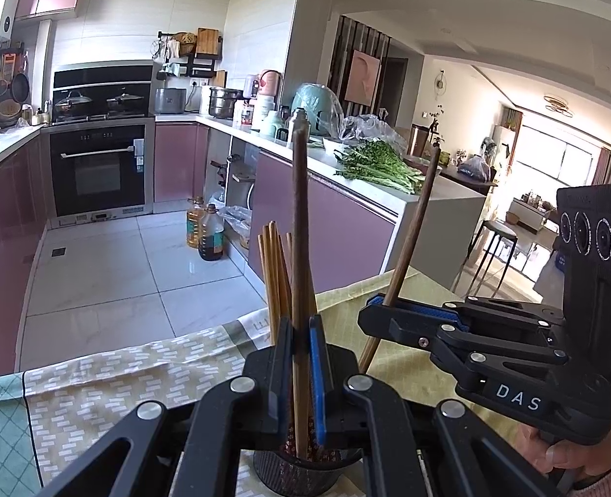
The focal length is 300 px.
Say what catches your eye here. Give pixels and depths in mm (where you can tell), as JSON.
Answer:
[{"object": "patterned cloth", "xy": [98, 396], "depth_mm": 242}, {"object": "dark brown chopstick", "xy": [299, 224], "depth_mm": 117}, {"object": "black mesh holder", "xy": [300, 476]}]

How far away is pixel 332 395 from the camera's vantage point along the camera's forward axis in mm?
76

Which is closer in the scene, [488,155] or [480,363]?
[480,363]

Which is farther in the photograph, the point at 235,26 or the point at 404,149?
the point at 235,26

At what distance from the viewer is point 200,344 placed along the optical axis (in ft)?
1.159

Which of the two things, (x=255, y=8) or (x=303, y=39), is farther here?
(x=255, y=8)

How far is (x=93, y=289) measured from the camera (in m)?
1.309

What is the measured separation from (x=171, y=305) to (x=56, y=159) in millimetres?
1382

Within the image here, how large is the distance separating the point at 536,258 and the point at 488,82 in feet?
11.103

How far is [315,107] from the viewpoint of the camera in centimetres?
153.5

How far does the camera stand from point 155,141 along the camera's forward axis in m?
1.899

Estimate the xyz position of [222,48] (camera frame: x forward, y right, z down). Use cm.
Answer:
(220.7, -73.7, -178.9)

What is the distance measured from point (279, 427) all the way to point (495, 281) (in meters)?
3.444

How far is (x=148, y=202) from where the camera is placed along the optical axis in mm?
2088

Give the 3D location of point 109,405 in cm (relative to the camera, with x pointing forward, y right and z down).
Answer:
(23.9, -20.7, 16.8)

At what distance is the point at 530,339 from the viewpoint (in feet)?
0.453

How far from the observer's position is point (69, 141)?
1.500 m

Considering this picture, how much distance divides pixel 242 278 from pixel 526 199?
4675 millimetres
